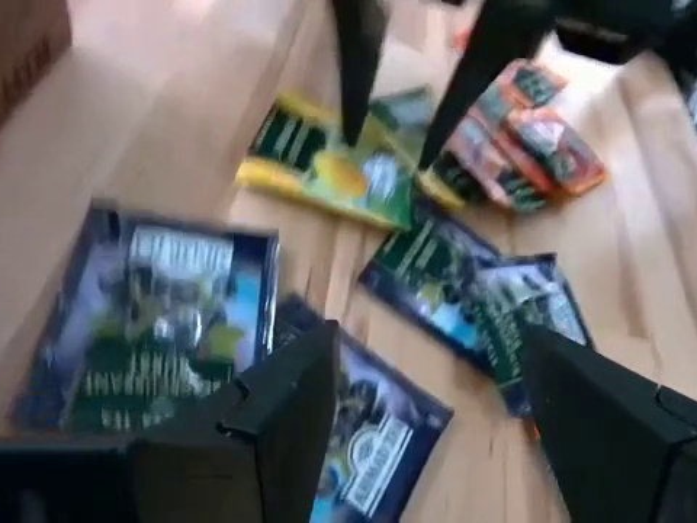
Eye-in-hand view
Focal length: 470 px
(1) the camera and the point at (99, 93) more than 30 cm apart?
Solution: no
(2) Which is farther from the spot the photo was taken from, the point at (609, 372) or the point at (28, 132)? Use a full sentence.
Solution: Depth comparison of the point at (609, 372) and the point at (28, 132): the farther is the point at (28, 132).
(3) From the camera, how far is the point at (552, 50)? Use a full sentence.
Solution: The point at (552, 50) is at a depth of 37.7 cm.
